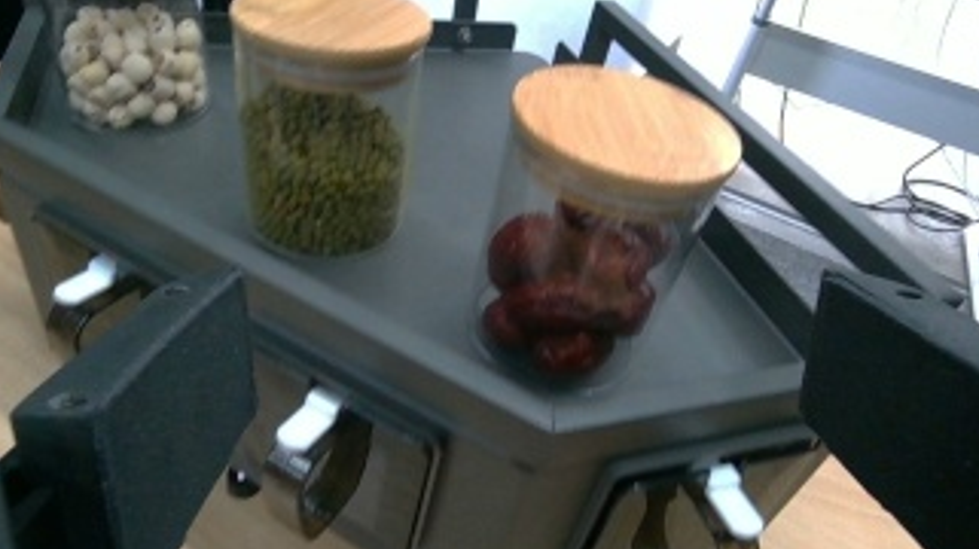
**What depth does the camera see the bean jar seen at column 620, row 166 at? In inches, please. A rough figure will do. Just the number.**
7

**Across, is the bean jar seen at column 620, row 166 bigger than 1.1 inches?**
yes

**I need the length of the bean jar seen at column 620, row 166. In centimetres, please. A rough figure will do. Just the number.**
10

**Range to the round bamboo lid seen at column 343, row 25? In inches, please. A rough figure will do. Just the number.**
8

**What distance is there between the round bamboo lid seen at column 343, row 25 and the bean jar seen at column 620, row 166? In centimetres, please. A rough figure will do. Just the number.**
11

